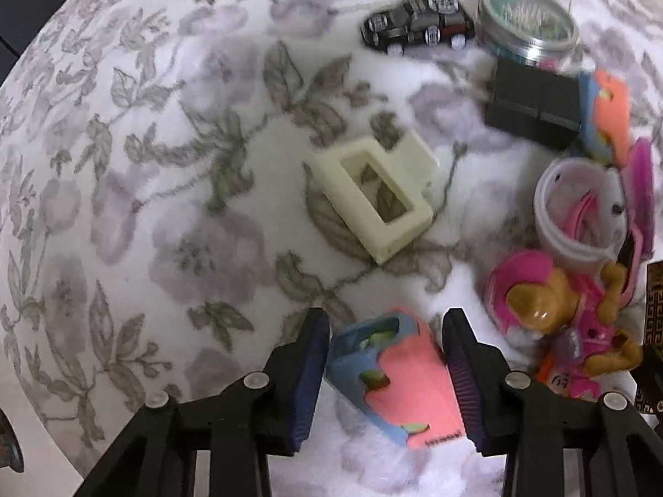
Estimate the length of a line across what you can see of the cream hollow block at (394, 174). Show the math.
True size: about 4.8 cm
Opposite edges: (340, 215), (429, 148)
Size in the image = sqrt((429 - 340)^2 + (215 - 148)^2) = 111 px
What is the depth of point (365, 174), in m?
0.17
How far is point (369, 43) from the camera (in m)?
0.19
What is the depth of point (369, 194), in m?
0.17
